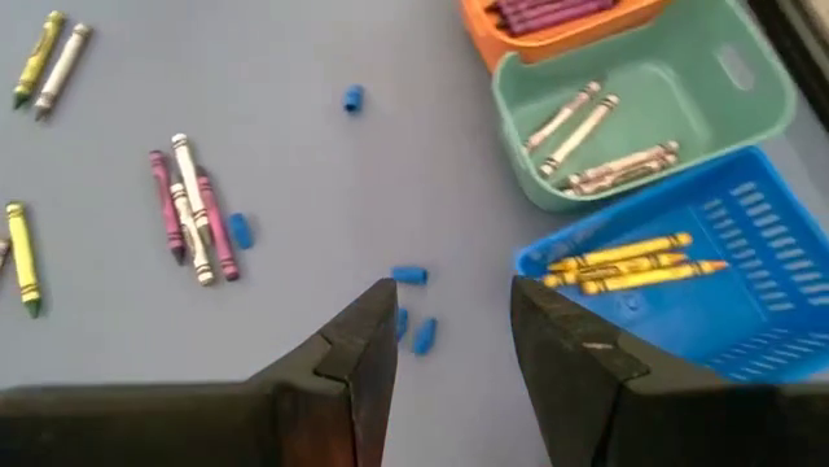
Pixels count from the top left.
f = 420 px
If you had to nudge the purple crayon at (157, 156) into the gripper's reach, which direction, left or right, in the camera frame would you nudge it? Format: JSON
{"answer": "right"}
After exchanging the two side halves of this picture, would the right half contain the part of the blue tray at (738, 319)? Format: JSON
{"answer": "no"}
